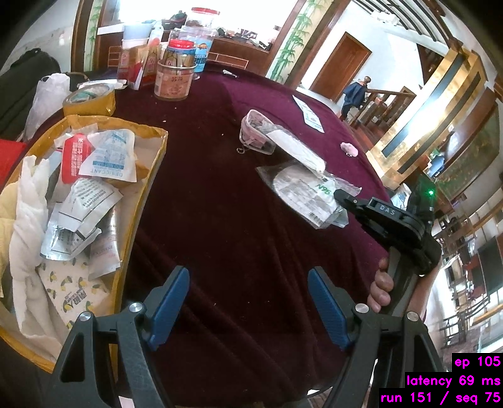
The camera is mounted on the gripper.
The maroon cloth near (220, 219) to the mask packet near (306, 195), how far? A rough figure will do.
Around 14 cm, point to point.
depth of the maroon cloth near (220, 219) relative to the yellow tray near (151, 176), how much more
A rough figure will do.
My estimate is 4 cm.
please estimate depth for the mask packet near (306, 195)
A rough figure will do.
Depth: 29 cm.
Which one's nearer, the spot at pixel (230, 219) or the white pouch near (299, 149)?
The spot at pixel (230, 219) is nearer the lens.
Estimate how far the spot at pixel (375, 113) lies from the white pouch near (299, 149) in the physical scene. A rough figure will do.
That's roughly 361 cm.
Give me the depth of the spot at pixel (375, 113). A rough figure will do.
Close to 256 cm.
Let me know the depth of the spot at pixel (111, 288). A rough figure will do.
It's 12 cm away.
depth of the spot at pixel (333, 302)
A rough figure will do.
It's roughly 8 cm from the lens.
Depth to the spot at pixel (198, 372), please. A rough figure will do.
12 cm or so.
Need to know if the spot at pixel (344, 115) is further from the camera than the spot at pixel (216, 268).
yes
